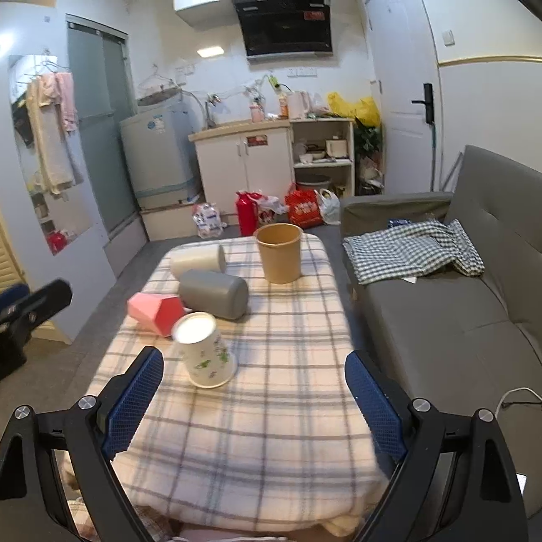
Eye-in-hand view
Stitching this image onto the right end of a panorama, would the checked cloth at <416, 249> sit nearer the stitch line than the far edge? no
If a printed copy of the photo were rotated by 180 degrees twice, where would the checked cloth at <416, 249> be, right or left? right
